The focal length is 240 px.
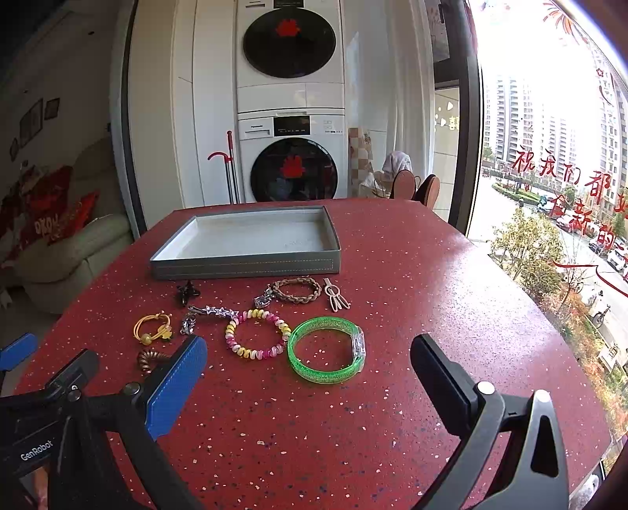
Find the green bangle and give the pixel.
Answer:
[326,349]

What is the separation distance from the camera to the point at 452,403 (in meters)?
0.06

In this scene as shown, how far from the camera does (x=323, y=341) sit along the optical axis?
23.5cm

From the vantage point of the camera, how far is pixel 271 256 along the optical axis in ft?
1.05

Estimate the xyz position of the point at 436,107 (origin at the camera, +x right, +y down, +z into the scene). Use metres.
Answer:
(0.717, -0.889, 0.976)

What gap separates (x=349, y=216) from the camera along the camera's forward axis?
1.796 ft

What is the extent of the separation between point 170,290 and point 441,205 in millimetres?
1736

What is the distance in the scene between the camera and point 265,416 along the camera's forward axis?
0.16 meters

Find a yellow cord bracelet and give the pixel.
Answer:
(154, 328)

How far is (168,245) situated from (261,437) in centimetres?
35.8

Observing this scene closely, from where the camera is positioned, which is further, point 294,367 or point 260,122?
point 260,122

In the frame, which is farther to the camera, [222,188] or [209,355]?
[222,188]

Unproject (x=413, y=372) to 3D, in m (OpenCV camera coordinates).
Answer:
(0.098, 0.096, 0.193)

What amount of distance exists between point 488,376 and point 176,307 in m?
0.37

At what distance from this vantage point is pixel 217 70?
3.108ft

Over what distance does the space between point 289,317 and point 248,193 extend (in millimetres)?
1232

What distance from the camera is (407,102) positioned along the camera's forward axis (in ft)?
3.14

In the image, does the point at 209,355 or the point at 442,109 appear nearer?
the point at 209,355

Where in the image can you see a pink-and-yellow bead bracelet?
(257, 334)

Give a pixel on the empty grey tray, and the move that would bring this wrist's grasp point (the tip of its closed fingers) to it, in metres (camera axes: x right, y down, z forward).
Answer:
(251,261), offset (-0.077, -0.045, 0.195)

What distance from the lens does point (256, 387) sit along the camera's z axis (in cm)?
18.8

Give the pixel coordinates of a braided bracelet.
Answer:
(295, 290)

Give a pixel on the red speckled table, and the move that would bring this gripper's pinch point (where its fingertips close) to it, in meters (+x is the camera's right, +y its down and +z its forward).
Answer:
(393, 275), offset (0.122, -0.026, 0.203)
